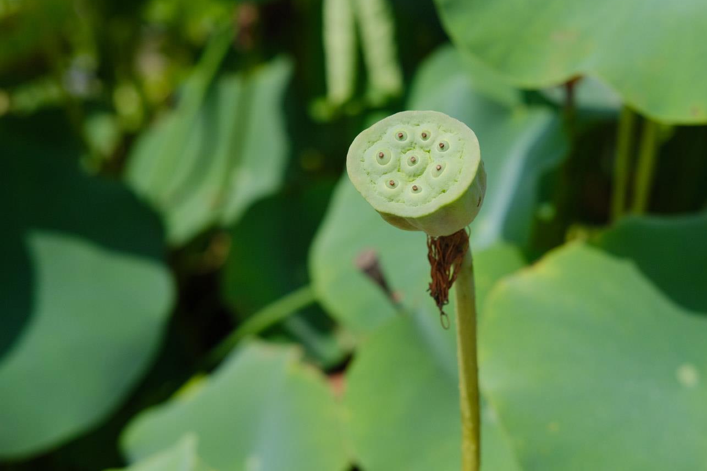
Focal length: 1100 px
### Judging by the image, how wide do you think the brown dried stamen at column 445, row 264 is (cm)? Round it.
2 cm

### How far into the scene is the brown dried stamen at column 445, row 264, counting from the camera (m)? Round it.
0.60 m

